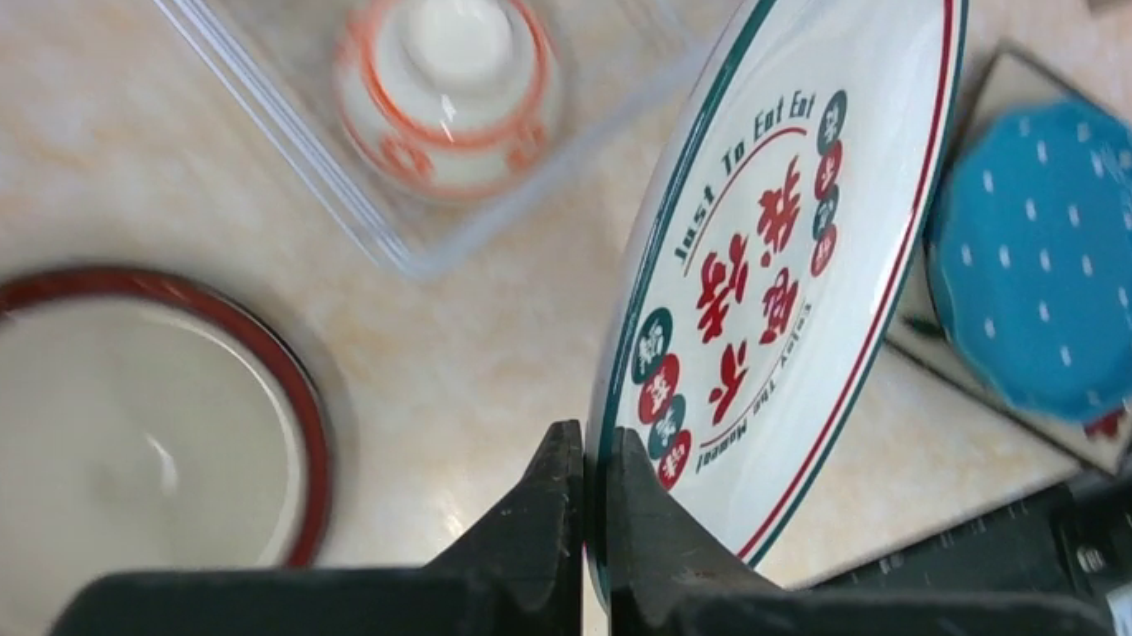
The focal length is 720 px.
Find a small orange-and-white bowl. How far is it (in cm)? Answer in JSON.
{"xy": [450, 88], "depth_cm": 30.3}
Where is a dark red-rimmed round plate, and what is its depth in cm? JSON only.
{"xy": [108, 428], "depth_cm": 33.7}
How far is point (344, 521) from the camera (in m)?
0.37
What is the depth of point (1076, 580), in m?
0.47
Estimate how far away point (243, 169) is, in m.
0.36
